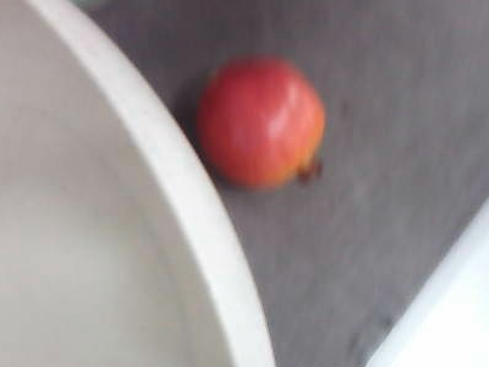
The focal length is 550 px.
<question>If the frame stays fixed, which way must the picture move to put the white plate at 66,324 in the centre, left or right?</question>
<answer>right</answer>
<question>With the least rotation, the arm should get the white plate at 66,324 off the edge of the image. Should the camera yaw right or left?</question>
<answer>right</answer>
